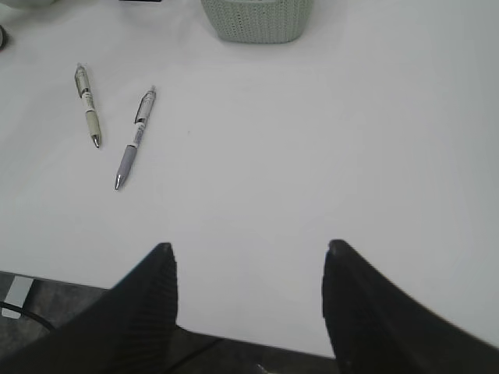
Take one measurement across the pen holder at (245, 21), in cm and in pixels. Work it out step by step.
Real size ≈ 12.3 cm
Opposite edges: (210, 21), (306, 21)
Size in the image = 306 - 210 = 96 px
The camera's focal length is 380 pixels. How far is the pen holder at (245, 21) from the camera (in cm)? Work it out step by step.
Depth = focal length × real size / size in the image = 380 × 12.3 / 96 = 48.7 cm
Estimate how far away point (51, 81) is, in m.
0.529
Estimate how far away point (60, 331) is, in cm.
7.3
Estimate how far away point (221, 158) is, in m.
0.441
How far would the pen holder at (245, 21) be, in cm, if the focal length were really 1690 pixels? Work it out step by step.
Depth = focal length × real size / size in the image = 1690 × 12.3 / 96 = 216.5 cm
